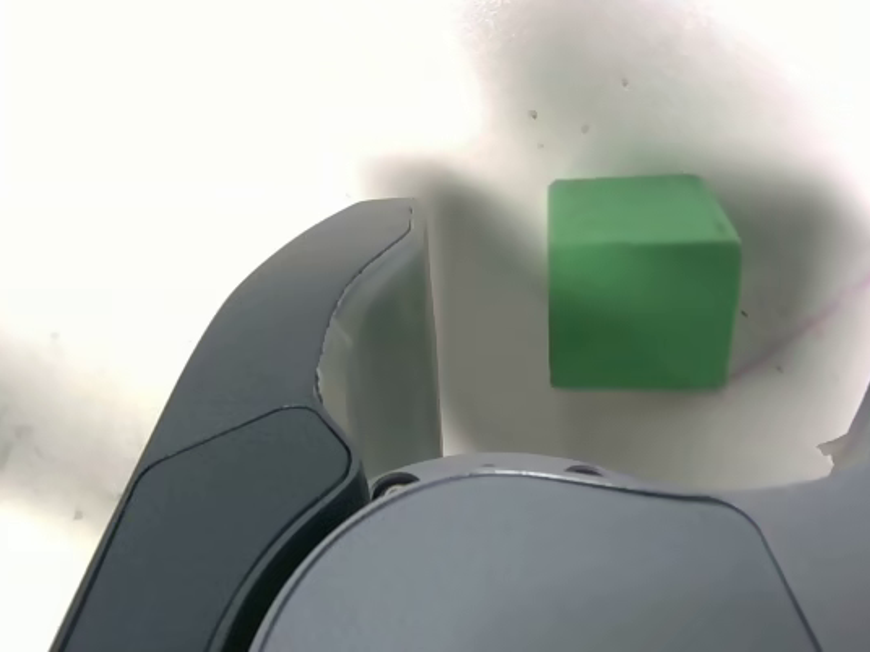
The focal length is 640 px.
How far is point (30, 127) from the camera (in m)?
0.193
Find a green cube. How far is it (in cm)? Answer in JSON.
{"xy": [643, 283], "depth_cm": 13.8}
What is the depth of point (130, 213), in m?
0.202
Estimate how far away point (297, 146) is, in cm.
18.1
